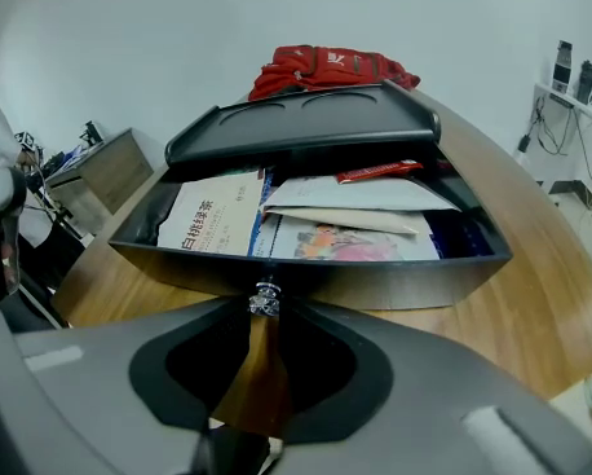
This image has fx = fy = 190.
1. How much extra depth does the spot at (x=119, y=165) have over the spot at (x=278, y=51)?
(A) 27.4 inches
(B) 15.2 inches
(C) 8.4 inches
(B)
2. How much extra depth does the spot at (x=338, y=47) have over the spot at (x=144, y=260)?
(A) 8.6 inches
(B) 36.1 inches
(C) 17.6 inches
(C)
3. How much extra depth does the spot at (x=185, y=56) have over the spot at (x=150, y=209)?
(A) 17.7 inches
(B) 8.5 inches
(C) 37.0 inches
(A)
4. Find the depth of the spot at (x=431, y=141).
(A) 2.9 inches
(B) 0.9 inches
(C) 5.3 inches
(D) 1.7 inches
(C)
